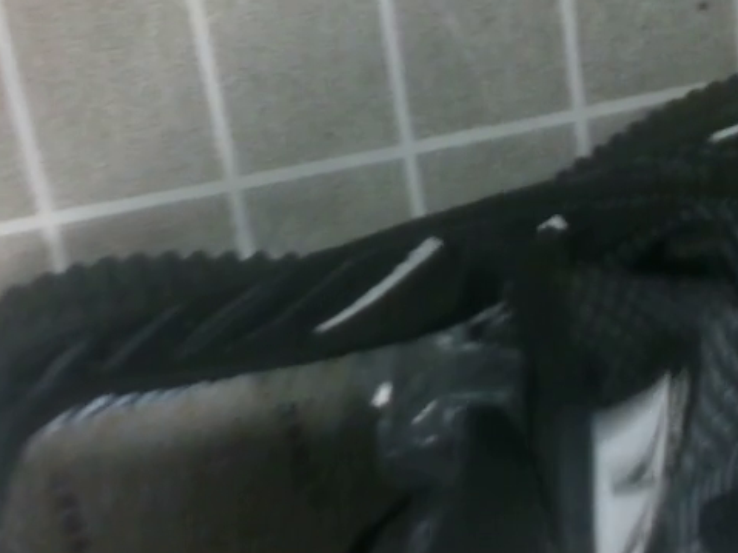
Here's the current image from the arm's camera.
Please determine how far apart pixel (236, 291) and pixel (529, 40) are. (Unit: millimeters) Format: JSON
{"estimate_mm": 84}

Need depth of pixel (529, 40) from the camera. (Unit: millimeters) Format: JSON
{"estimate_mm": 204}

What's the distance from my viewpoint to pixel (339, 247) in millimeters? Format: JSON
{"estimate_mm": 205}

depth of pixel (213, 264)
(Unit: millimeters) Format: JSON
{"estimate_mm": 201}

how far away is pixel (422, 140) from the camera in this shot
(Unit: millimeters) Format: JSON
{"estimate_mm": 205}

